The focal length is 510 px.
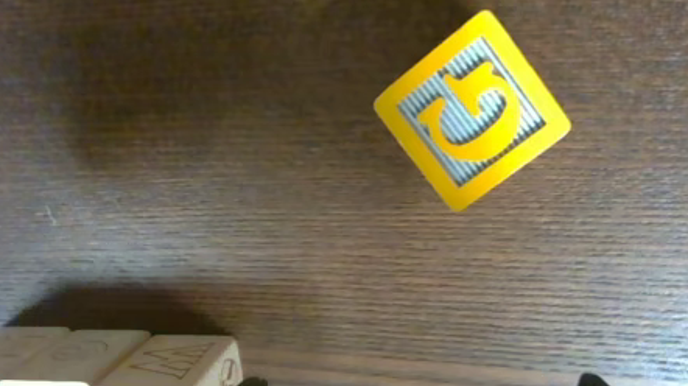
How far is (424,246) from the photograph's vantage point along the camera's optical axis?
14.6cm

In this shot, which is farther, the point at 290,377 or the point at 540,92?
the point at 290,377

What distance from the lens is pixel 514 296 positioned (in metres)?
0.14

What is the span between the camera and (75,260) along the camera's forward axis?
174 millimetres

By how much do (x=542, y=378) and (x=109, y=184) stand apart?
0.15m

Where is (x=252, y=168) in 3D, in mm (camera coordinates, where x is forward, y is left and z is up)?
(152, 26, 7)

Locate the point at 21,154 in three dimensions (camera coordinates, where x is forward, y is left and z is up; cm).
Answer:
(16.9, 10.2, 1.2)

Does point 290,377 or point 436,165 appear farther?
point 290,377

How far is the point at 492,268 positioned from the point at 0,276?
0.547 ft

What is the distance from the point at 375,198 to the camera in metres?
0.14

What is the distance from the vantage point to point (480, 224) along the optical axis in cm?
14.0

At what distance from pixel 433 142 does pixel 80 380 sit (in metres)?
0.12

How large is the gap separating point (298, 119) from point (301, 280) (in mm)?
49

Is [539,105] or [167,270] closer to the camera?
[539,105]

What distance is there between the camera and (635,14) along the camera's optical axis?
0.394ft

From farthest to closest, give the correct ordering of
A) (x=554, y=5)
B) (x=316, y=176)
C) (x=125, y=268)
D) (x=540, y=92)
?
(x=125, y=268) → (x=316, y=176) → (x=554, y=5) → (x=540, y=92)

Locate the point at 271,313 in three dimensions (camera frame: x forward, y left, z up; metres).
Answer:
(0.162, 0.023, -0.039)

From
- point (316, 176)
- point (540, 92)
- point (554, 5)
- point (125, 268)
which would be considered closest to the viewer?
point (540, 92)

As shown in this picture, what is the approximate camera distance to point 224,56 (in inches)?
5.75

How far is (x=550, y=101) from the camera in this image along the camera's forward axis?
0.10 m

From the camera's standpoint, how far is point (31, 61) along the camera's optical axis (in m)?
0.16

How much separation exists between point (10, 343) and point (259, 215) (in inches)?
3.84

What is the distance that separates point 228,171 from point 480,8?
0.08 m
